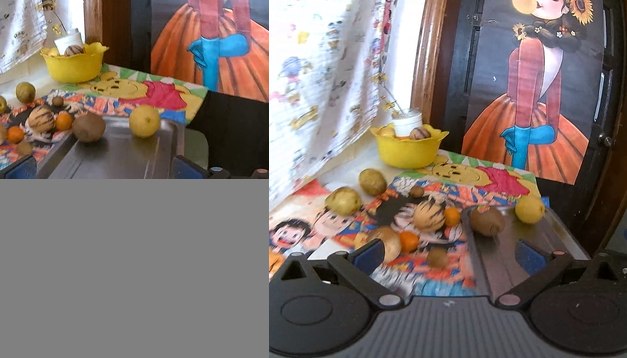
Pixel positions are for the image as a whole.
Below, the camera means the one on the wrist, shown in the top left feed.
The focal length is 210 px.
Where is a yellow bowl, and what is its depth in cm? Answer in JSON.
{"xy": [74, 69], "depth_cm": 58.0}
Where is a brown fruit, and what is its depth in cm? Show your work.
Position in the image: (89, 128)
Edges: (72, 124), (104, 130)
Size in the image = √((104 − 72)² + (130 − 124)²) = 33 px
Real size ≈ 5.5 cm
Distance from the camera = focal length × real size / size in the image = 210 × 5.5 / 33 = 35.0 cm
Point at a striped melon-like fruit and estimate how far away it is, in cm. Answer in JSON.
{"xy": [41, 120], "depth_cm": 37.4}
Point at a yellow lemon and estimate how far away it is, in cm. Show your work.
Position in the image: (143, 120)
Edges: (141, 105), (148, 137)
Size in the image = √((148 − 141)² + (137 − 105)²) = 33 px
Real size ≈ 5.5 cm
Distance from the camera = focal length × real size / size in the image = 210 × 5.5 / 33 = 35.0 cm
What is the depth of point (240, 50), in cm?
65.5
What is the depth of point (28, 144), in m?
0.326
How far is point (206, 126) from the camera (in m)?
0.853
